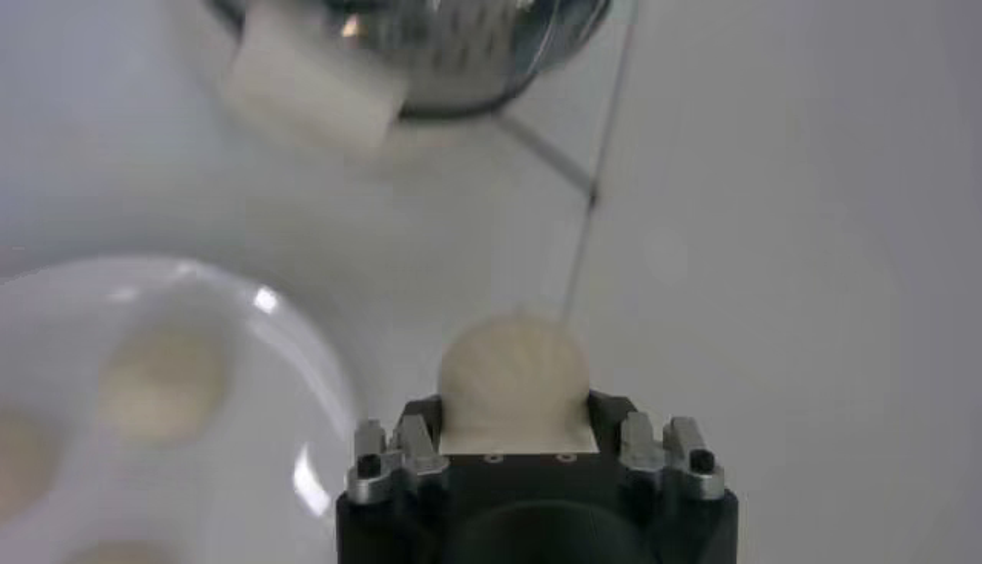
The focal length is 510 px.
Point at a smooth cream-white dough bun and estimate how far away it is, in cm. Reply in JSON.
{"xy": [161, 382], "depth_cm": 37.7}
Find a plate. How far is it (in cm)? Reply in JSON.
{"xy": [223, 495], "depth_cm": 39.5}
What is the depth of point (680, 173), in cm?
68.7
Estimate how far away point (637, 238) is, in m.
0.640
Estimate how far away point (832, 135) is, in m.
0.852
